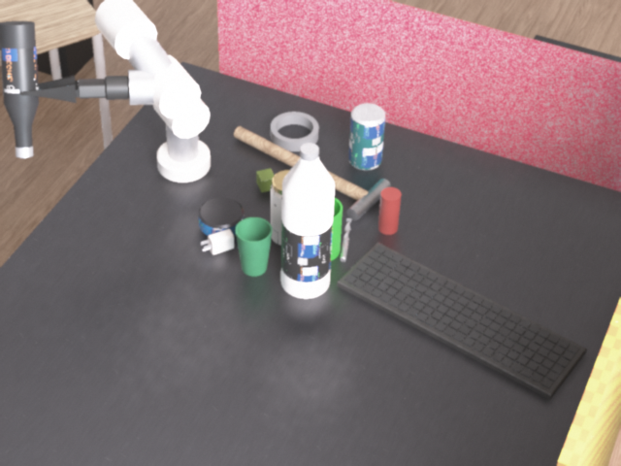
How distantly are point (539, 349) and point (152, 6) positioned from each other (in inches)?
105.87

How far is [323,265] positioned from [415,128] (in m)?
0.73

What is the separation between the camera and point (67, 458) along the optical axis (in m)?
2.06

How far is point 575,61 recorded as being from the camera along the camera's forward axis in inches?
103.88

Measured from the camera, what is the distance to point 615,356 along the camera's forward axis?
4.928 ft

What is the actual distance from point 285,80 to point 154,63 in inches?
30.15

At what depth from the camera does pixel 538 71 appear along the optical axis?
2.69 metres

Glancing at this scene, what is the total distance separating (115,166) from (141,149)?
0.07 meters

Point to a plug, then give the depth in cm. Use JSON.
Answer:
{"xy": [219, 242], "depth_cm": 238.2}

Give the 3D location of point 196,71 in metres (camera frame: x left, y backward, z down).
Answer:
(0.245, -2.803, -0.347)

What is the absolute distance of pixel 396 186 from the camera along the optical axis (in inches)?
100.39

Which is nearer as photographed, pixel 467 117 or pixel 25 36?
pixel 25 36

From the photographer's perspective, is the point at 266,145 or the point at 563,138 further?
the point at 563,138

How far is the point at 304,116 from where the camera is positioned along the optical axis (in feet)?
8.73

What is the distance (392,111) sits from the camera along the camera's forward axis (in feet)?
9.59

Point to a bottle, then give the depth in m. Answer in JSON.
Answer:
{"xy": [19, 80], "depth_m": 2.219}

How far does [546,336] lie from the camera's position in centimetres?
225.4

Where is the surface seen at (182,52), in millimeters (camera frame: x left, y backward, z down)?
(426, -4361, -601)

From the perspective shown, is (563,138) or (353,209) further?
(563,138)
